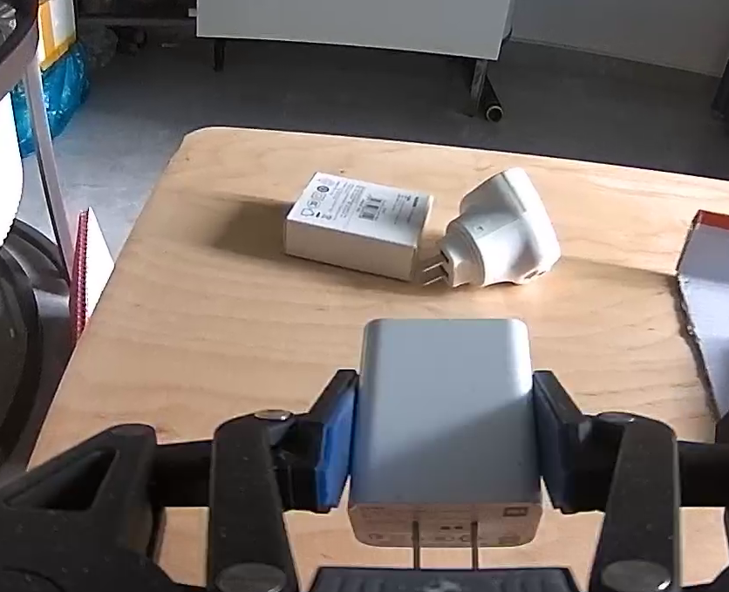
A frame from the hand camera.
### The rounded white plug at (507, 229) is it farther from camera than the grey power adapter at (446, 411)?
yes

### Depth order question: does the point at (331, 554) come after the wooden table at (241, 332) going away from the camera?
no

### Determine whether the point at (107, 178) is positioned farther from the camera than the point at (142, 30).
no

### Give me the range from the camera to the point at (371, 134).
about 125.4cm

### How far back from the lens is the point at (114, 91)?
about 131.7cm

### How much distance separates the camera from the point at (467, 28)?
about 111.9cm

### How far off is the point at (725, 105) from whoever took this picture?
about 144.1cm

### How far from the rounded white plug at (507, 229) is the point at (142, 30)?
about 142.5cm

